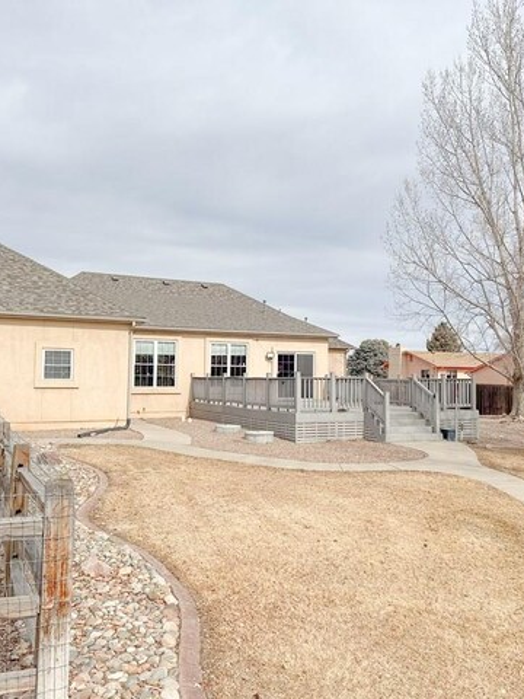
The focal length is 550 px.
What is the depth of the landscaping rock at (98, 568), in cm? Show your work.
Edges: (82, 568), (112, 569)
Real size: about 27.6 cm
Size in pixels = sqrt((112 - 82)^2 + (569 - 568)^2) = 30 px
Distance = focal length * real size / size in pixels = 550 * 27.6 / 30 = 506.0 cm
